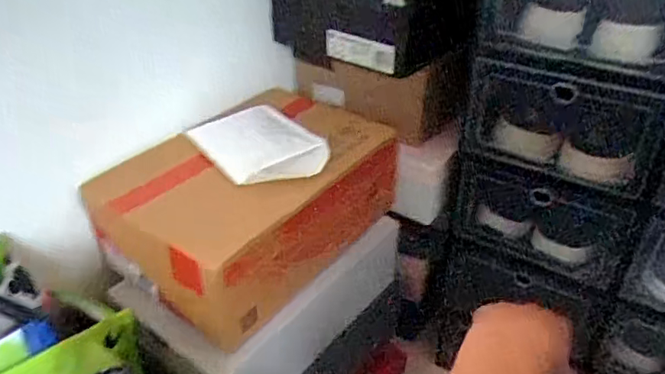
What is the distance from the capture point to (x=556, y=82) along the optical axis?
23.37 inches

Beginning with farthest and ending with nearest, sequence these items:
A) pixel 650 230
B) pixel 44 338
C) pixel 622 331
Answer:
1. pixel 622 331
2. pixel 650 230
3. pixel 44 338

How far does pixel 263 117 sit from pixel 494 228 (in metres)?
0.371

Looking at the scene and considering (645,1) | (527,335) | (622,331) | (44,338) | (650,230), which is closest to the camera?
(527,335)

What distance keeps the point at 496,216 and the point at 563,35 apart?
267 mm

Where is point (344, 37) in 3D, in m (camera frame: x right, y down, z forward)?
(0.015, -0.191, 0.676)

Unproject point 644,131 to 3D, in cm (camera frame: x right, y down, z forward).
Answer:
(33.7, -6.0, 57.1)

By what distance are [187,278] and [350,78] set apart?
0.375m

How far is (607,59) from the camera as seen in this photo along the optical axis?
575 millimetres

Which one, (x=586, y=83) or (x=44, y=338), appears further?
(x=586, y=83)

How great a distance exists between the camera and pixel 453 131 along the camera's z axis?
735 mm

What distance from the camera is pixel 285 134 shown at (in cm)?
65.0

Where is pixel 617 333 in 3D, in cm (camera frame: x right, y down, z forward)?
(38.9, 20.1, 72.3)

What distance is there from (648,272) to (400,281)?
323mm

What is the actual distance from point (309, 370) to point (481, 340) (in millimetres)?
401

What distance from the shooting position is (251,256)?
0.534 metres

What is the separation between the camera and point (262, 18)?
76.4 cm

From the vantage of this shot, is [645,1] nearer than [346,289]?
Yes

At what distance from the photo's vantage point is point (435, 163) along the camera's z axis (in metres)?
0.750

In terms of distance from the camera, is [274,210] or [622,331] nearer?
[274,210]

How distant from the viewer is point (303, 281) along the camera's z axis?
0.640 meters

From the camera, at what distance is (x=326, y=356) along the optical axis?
0.740 meters

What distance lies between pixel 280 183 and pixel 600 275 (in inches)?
17.41
